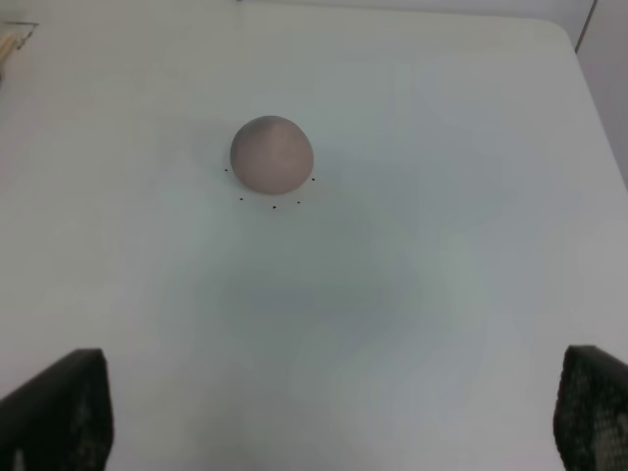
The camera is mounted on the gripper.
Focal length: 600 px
Prompt: Camera-to-point (550, 71) range? Report lengths in centimeters.
Response: 63.4

Prompt: Which lies at a shorter distance from the camera: point (289, 82) or point (541, 235)?
Response: point (541, 235)

Prompt: distance from camera to point (518, 320)? Report lengths in centimeters.
Response: 43.1

Prompt: Say the depth of point (212, 26). Report lengths in centimeters.
Response: 67.7

